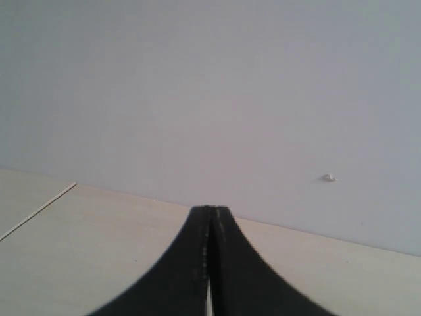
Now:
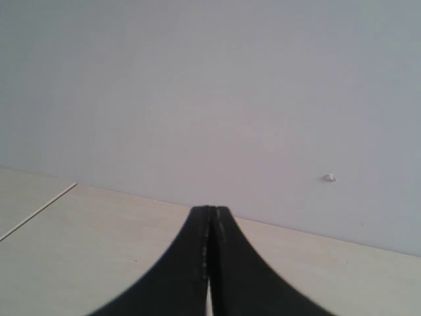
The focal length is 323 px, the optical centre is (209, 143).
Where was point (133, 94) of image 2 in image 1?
[133, 94]
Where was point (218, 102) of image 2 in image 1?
[218, 102]
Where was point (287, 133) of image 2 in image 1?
[287, 133]
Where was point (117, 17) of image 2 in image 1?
[116, 17]
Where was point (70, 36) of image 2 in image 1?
[69, 36]
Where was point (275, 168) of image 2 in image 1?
[275, 168]
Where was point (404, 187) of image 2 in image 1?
[404, 187]
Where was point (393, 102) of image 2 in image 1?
[393, 102]
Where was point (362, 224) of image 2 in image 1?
[361, 224]
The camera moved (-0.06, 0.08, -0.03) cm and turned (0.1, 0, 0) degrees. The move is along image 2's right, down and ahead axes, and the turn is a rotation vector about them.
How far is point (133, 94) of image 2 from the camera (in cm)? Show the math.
Same point in image 1: (133, 94)
Lens distortion: small
Corrected for the turn = (133, 94) rotated by (-0.1, 0, 0) degrees = (133, 95)
Disparity in y = 95 − 94 = 1 px, too small to triangulate
Depth by eye ≈ 59.6 cm
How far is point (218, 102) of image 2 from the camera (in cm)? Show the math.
Same point in image 1: (218, 102)
Lens distortion: small
Corrected for the turn = (218, 102) rotated by (-0.1, 0, 0) degrees = (218, 103)
Disparity in y = 103 − 102 = 1 px, too small to triangulate
Depth by eye ≈ 56.8 cm
